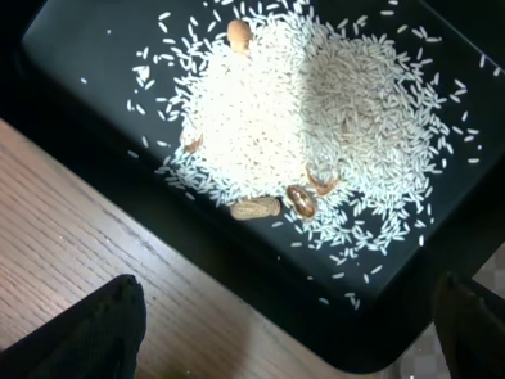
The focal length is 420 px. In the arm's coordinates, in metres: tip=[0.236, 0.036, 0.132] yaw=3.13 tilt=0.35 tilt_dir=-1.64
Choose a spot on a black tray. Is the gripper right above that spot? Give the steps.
Black tray: at (21, 46)
Spot straight below the gripper: (279, 182)
Gap right in the image: about -0.142 m
Gap up in the image: about 0.073 m
Image right, in the arm's axes = (cos(yaw), sin(yaw)) = (cos(3.13), sin(3.13)) = (-1.000, 0.012)
Image up, in the arm's axes = (-sin(yaw), cos(yaw)) = (-0.012, -1.000)
Move = gap right * image right + gap up * image up = -0.142 * (-1.000, 0.012) + 0.073 * (-0.012, -1.000) = (0.141, -0.075) m
New position = tip + move = (0.236, 0.036) + (0.141, -0.075) = (0.377, -0.039) m
Distance to move = sqrt(0.141^2 + (-0.075)^2) = 0.160 m
Lined up (within 0.02 m)? 0.160 >= 0.02, so no
